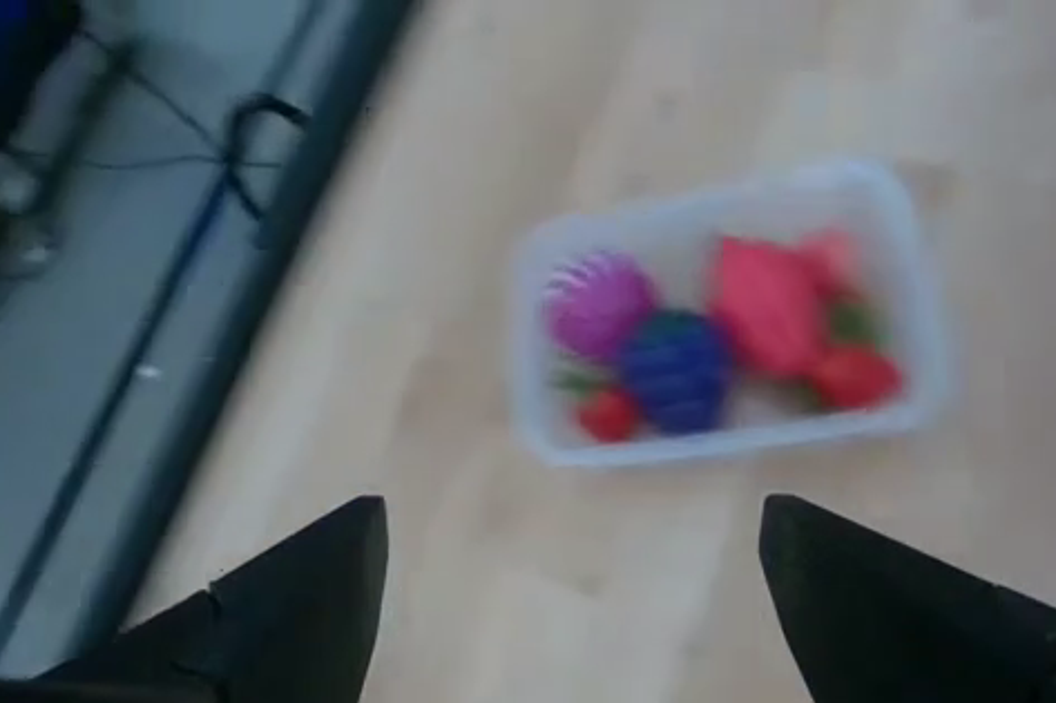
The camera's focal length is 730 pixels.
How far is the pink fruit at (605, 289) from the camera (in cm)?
33.9
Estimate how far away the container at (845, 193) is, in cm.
30.0
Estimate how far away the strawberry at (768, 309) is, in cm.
32.9
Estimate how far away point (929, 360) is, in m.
0.273
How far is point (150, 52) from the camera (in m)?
2.066
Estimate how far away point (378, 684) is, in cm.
36.2
